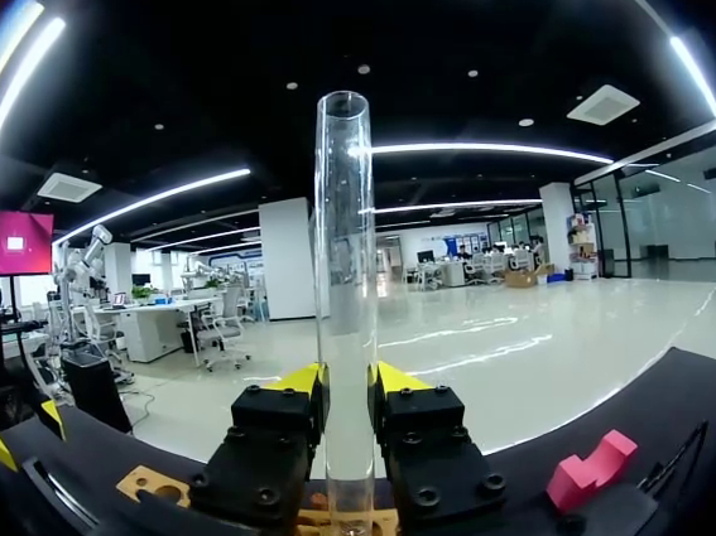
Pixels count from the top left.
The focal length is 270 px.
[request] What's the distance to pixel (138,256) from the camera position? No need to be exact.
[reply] Pixel (138,256) is at a depth of 16 feet.
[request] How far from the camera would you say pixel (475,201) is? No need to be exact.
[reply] Measured from the camera, pixel (475,201) is 17 feet away.
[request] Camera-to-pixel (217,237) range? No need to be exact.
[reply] In this image, the depth of pixel (217,237) is roughly 17 feet.
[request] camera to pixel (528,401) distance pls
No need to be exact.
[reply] The depth of pixel (528,401) is 5 feet.
